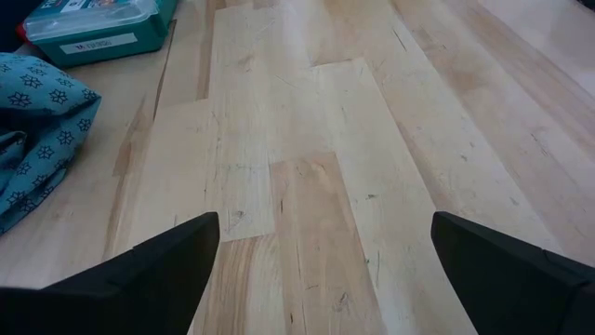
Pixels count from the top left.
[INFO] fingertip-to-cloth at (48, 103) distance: 19.9 cm
